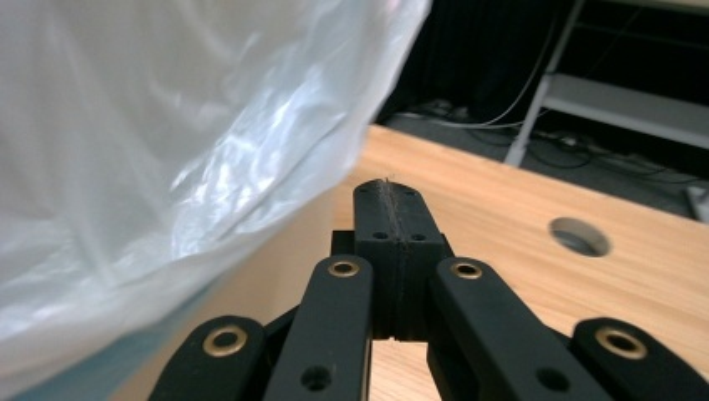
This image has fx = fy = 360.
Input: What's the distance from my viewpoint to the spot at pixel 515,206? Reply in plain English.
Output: I'd say 34.2 centimeters.
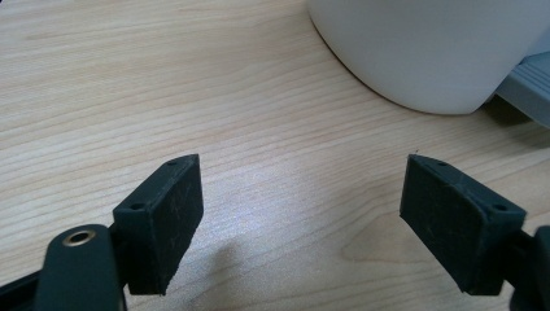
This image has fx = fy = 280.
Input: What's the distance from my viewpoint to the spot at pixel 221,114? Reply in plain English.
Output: I'd say 15.8 centimeters.
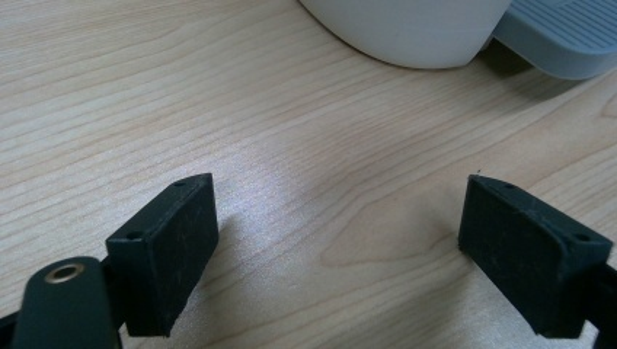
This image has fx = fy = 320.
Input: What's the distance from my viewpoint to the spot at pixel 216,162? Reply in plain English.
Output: I'd say 11.6 centimeters.
